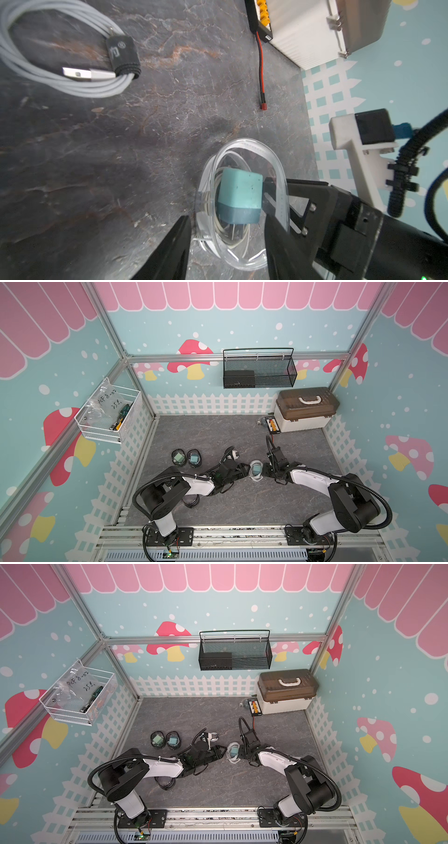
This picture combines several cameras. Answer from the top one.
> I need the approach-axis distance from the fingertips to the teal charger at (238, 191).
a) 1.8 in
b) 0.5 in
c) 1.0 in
a
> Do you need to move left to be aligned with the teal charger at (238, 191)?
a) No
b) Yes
a
